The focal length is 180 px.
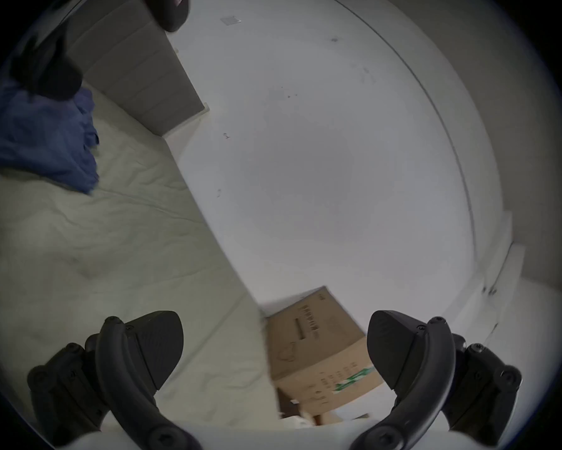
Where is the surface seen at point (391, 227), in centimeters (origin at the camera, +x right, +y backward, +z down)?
(86.6, -123.4, 1.3)

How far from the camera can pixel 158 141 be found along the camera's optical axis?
33.53 inches

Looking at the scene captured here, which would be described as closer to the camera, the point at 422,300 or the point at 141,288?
the point at 141,288

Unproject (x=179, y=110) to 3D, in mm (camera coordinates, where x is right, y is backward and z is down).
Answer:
(-608, -824, -707)

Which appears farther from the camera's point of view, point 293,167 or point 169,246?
point 293,167

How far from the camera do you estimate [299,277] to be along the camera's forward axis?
3.920 feet

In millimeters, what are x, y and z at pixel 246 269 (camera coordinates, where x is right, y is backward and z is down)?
(-229, -1143, 293)

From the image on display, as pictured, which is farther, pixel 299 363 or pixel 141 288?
pixel 299 363

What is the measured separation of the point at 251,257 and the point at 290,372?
73.2cm

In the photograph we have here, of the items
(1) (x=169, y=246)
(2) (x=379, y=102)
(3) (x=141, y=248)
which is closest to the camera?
(3) (x=141, y=248)

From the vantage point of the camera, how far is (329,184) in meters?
1.169

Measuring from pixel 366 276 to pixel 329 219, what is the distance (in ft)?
1.774

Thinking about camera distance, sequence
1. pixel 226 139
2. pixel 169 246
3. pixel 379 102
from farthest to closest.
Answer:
pixel 379 102 → pixel 226 139 → pixel 169 246

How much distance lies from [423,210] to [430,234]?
0.250 m

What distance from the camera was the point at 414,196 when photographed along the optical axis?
124.8 centimetres

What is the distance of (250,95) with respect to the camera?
1060mm

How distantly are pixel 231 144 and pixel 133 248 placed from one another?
933 millimetres

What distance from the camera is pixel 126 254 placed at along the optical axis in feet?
1.045

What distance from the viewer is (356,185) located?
1.189m

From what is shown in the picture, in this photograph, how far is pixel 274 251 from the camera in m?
1.160

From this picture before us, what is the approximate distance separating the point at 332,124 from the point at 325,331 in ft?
4.363

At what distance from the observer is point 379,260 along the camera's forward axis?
1240 mm

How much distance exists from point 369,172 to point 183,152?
133.3 cm
